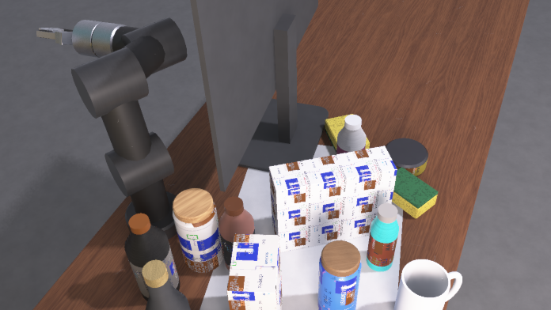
<question>camera to the surface at (152,117) longer than camera to the can located at (408,155)? True or false?</question>
<answer>True.</answer>
<question>How far is it from the monitor located at (255,62) over to the sponge located at (412,194)?</question>
<answer>15 inches.</answer>
<question>So how far away from us is the sponge located at (412,194) in this picture?</question>
<answer>40 inches.</answer>
<question>Could you estimate how far the surface at (65,198) is from the camera?</question>
<answer>87 inches.</answer>
<question>Please verify whether the lens is less than 21 inches from the monitor located at (255,62). True or false?</question>
<answer>False.</answer>
<question>How far is the surface at (131,133) from where the picture was taken?</question>
<answer>34 inches.</answer>
<question>Give the 3D distance separating the can located at (408,155) and the surface at (65,198).</question>
<answer>63 inches.</answer>
<question>Find which of the surface at (248,232) and the surface at (419,214) lies farther from the camera.</question>
<answer>The surface at (419,214).</answer>
